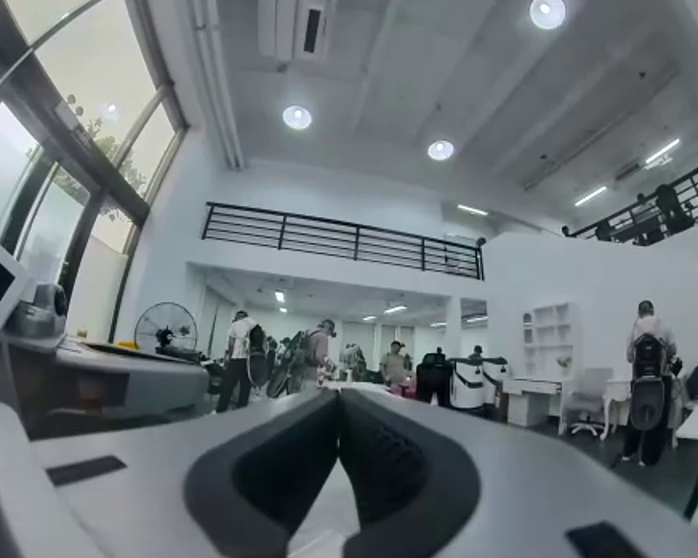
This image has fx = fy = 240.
The camera sees the point at column 410, row 333 at a depth of 9.30 m.
In this image, the point at column 312, row 109 is behind the point at column 170, row 99 by roughly 1.83 m.
The camera sees the point at column 141, row 294 at a depth of 2.68 m.
In this image, the depth of the point at column 186, row 258 is roughly 3.81 m.
